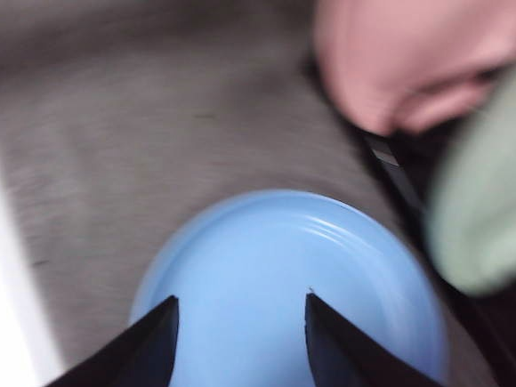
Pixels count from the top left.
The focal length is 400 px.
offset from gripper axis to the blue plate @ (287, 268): right: 0.03 metres, down: 0.06 metres
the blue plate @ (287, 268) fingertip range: 0.16 metres
